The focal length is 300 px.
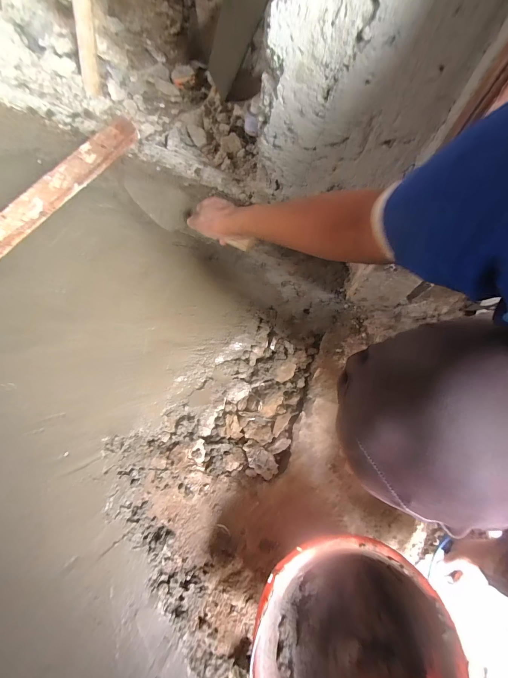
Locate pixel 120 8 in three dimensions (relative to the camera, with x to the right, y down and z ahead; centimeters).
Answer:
(-44.0, -108.9, 98.1)

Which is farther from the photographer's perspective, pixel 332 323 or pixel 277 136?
pixel 332 323

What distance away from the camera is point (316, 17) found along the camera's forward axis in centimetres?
39.4

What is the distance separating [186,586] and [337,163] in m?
0.80

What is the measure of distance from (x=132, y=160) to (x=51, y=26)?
0.50m

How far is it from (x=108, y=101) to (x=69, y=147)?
21.2 cm

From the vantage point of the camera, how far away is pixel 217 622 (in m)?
0.50

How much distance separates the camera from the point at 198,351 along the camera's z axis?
634 mm

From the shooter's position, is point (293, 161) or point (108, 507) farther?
point (293, 161)

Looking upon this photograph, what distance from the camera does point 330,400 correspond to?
0.61 m

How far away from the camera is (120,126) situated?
73.7cm

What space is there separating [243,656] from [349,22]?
947 mm

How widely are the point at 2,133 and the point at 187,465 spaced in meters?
0.93

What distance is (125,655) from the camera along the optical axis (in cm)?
45.9

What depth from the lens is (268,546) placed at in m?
0.53

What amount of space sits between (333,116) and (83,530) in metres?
0.81

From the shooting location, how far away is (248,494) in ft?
1.86

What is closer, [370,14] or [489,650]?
[370,14]

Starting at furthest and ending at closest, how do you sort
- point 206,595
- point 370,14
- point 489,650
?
point 489,650
point 206,595
point 370,14

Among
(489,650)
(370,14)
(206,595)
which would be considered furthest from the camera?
(489,650)

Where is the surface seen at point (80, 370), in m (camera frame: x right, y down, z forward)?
(-0.341, 0.062, 0.587)

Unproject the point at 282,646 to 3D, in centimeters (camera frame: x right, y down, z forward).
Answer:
(4.0, 43.0, 41.6)

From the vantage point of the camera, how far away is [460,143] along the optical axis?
22.1 centimetres
